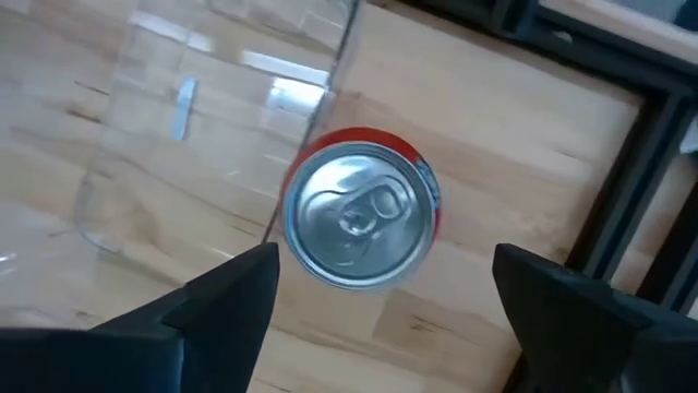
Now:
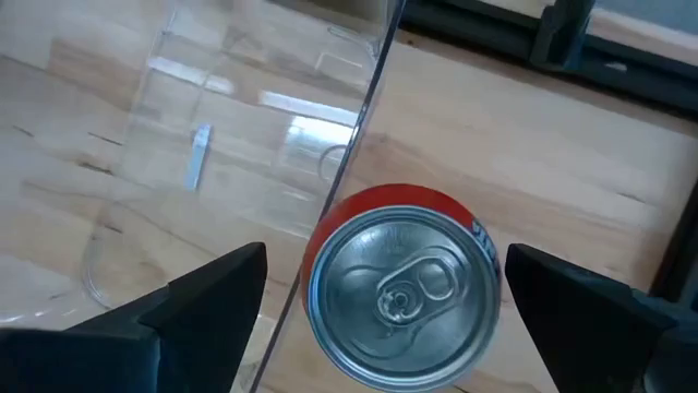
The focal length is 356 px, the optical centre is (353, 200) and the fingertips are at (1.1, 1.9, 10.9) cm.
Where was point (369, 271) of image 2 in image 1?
[333, 195]
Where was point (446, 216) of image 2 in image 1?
[396, 152]
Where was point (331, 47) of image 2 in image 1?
[312, 6]
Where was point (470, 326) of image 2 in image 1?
[412, 241]
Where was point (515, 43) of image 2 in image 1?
[475, 9]
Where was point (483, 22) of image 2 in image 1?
out of view
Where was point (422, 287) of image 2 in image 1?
[375, 208]
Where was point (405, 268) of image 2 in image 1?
[362, 192]
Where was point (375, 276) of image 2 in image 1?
[338, 199]
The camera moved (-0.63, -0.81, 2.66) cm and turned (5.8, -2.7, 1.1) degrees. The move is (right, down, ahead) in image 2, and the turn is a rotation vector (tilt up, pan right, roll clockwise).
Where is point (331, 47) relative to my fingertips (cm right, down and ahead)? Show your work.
Same point in image 1: (312, 6)
Lens distortion: small
Corrected for the turn = (312, 6) rotated by (-5.8, 2.7, -1.1) degrees = (327, 52)
Parallax in y = 52 - 47 = 5 px, too small to triangulate
Depth ≈ 21.9 cm
Right of the camera = (x - centre x) × depth / focal length = (331 - 353) × 21.9 / 356 = -1.4 cm
Down from the camera = (y - centre y) × depth / focal length = (47 - 200) × 21.9 / 356 = -9.4 cm
From the fingertips = (right, down, depth) - fingertips = (-1.4, -9.4, 21.9) - (1.1, 1.9, 10.9) = (-2.5, -11.3, 11.0) cm
Is that point where the fingertips would close? no
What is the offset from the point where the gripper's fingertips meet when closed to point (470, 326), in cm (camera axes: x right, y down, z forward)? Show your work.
Same point in image 1: (412, 241)
Lens distortion: small
Corrected for the turn = (412, 241) rotated by (-5.8, 2.7, -1.1) degrees = (432, 277)
Parallax in y = 277 - 326 = -49 px
Pixels from centre = 277 - 200 = 77 px
Depth = (focal length × move down - pixels from centre × move ahead) / parallax = (356 × (-0.81) - 77 × 2.66) / (-49) = (-288.36 - 204.82) / (-49) = -493.18 / (-49) = 10.1 cm
Right of the camera = (x - centre x) × depth / focal length = (470 - 353) × 10.1 / 356 = 3.3 cm
Down from the camera = (y - centre y) × depth / focal length = (326 - 200) × 10.1 / 356 = 3.6 cm
From the fingertips = (right, down, depth) - fingertips = (3.3, 3.6, 10.1) - (1.1, 1.9, 10.9) = (2.2, 1.7, -0.8) cm
Is that point where the fingertips would close? maybe
